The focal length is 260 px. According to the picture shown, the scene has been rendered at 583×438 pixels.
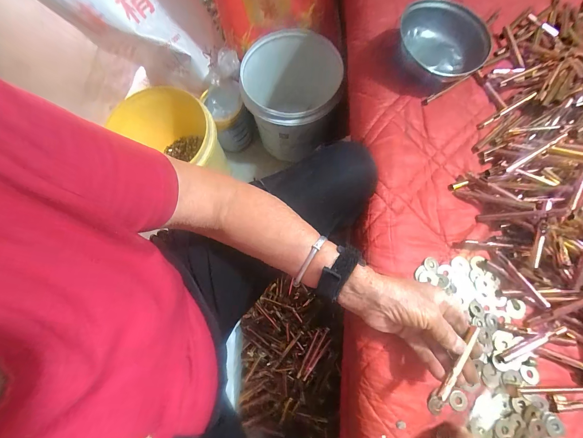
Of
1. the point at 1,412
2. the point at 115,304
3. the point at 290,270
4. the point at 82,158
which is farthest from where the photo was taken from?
the point at 290,270

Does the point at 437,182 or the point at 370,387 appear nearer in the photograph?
the point at 370,387

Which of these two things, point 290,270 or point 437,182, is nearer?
point 290,270

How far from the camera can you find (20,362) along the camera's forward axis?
0.154 meters

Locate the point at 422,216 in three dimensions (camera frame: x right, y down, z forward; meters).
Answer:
(0.188, -0.004, 0.376)

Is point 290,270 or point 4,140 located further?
point 290,270

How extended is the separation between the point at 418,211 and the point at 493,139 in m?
0.163

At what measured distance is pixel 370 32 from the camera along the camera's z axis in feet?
1.642

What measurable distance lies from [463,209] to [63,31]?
1.562 m

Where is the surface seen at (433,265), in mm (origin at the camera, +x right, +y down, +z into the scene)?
(193, 63, 356)

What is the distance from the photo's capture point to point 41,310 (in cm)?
16.7

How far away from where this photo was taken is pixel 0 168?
148 millimetres

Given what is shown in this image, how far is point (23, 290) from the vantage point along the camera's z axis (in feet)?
0.519

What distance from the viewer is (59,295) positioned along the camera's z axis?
17.7 cm

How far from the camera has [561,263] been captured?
30.4cm

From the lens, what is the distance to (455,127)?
40.9 centimetres

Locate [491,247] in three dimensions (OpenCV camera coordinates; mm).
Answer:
(271, 38, 356)

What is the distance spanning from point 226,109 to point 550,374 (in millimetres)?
938

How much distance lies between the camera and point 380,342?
33.7cm

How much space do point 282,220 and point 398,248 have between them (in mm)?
172

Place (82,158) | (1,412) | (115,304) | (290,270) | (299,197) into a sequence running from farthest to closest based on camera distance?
(299,197)
(290,270)
(115,304)
(82,158)
(1,412)

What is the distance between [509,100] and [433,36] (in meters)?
0.157

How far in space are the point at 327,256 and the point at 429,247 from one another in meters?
0.168
